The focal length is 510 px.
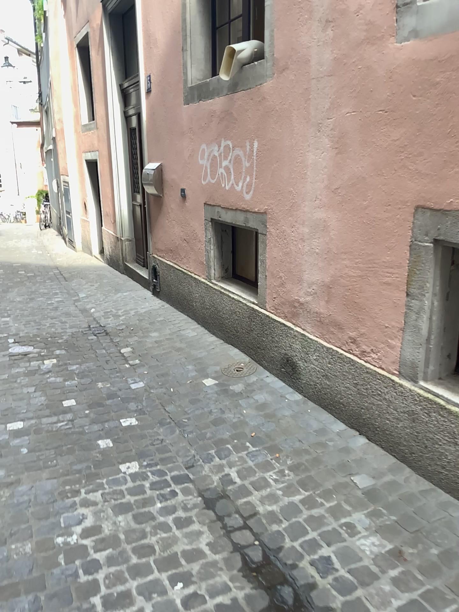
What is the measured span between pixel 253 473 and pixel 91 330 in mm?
2764

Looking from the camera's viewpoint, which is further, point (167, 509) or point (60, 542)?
point (167, 509)

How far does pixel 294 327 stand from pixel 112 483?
1428 millimetres

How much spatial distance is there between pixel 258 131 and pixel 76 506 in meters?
2.44

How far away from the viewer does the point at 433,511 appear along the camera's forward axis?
2.07 metres

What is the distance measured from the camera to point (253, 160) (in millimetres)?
3420

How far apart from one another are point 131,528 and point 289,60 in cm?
254

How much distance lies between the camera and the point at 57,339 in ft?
14.7

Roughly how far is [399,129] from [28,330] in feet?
12.4

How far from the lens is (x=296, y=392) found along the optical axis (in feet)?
10.5

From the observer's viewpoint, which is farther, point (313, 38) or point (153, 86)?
point (153, 86)

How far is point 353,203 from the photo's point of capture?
2531 millimetres

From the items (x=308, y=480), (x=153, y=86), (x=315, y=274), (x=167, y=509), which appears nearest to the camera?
(x=167, y=509)

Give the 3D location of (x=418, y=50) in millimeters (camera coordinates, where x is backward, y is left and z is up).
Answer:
(-2049, -766, 1004)

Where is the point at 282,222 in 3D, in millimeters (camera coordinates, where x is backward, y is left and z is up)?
(-3174, -335, 481)

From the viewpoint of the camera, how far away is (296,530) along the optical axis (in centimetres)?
205

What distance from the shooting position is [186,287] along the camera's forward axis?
4.78 meters

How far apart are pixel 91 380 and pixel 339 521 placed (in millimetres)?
2103

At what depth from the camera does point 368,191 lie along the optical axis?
242cm

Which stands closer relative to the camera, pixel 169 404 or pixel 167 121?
pixel 169 404

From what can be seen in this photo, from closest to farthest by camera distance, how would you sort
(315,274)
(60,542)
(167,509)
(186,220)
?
(60,542), (167,509), (315,274), (186,220)

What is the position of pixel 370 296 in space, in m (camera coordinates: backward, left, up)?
(-2.51, -0.70, 0.01)

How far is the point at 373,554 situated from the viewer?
1.89 metres
